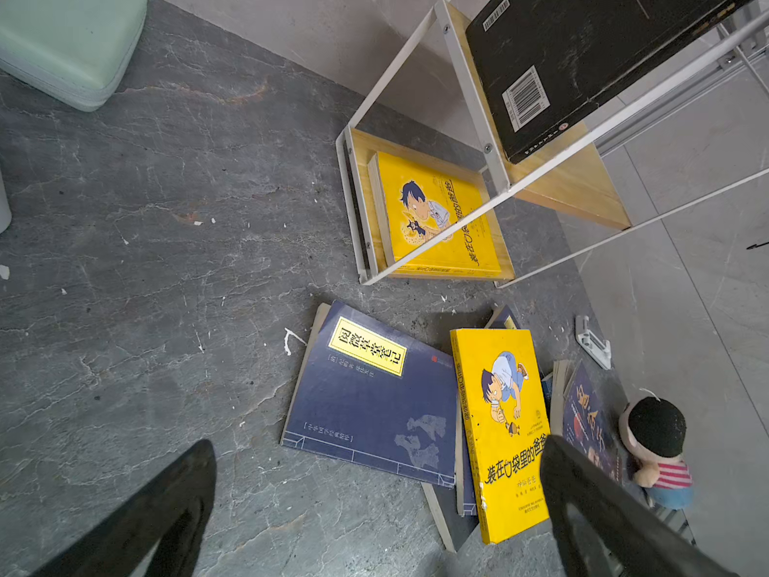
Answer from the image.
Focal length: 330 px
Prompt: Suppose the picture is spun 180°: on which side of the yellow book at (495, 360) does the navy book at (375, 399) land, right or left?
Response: right

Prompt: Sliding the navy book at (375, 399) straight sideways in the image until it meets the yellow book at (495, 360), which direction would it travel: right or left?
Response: right

